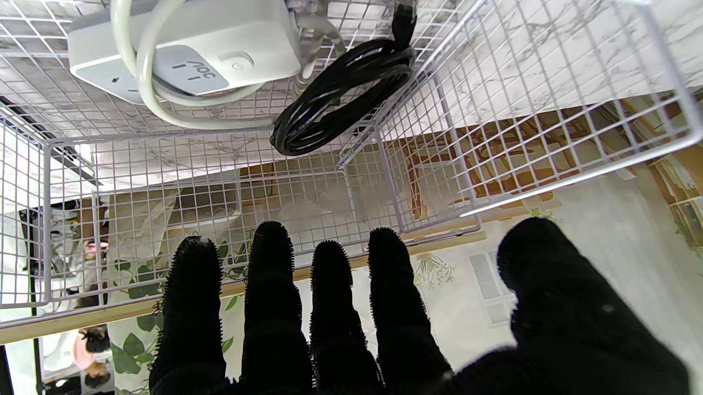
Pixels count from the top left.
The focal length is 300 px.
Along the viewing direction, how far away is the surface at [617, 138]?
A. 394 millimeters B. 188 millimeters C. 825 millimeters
C
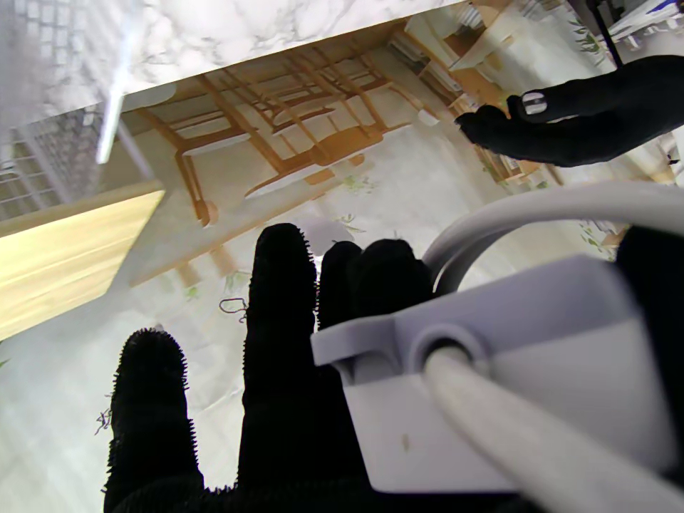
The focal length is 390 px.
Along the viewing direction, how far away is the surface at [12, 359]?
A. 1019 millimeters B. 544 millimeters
B
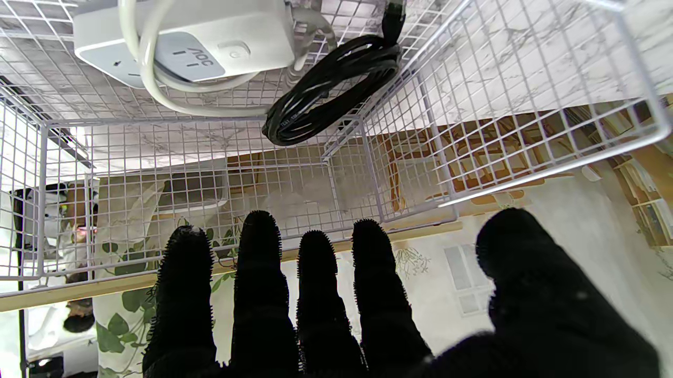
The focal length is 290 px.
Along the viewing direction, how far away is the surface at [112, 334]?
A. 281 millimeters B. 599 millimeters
B
